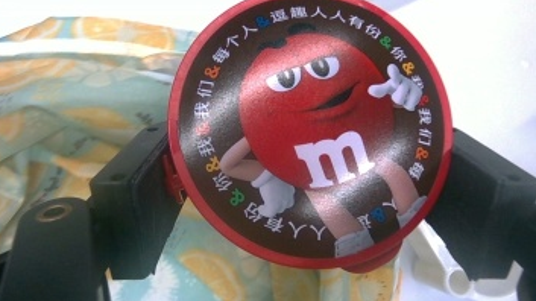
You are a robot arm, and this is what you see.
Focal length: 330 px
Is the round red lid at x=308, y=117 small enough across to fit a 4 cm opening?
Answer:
No
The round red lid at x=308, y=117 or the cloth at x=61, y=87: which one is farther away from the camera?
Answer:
The cloth, I'd say.
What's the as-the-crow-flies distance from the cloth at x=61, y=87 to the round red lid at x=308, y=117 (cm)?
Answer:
Around 13.6 cm, point to point.
